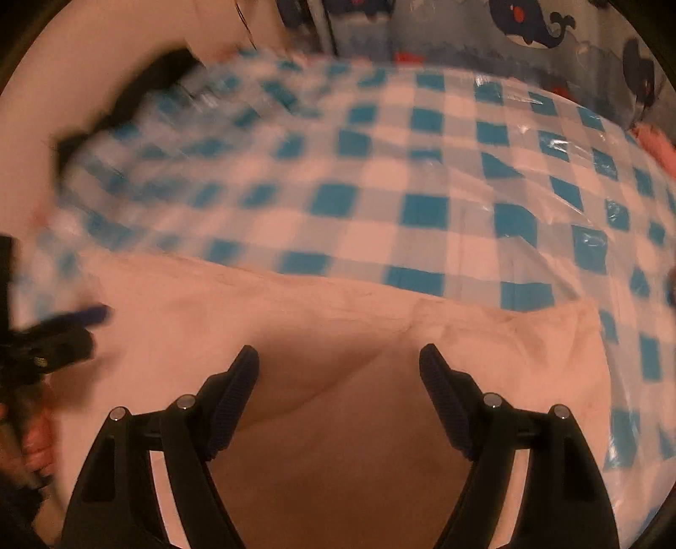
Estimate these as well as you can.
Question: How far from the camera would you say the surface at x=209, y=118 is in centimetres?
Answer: Approx. 41.0 cm

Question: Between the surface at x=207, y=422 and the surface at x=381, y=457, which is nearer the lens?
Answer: The surface at x=207, y=422

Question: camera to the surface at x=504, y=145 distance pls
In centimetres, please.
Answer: Approx. 27.8 cm

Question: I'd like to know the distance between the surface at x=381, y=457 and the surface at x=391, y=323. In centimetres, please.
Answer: Approx. 8.9 cm

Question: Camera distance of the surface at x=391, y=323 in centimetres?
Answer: Approx. 17.3 cm

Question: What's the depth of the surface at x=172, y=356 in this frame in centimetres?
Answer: Approx. 17.9 cm

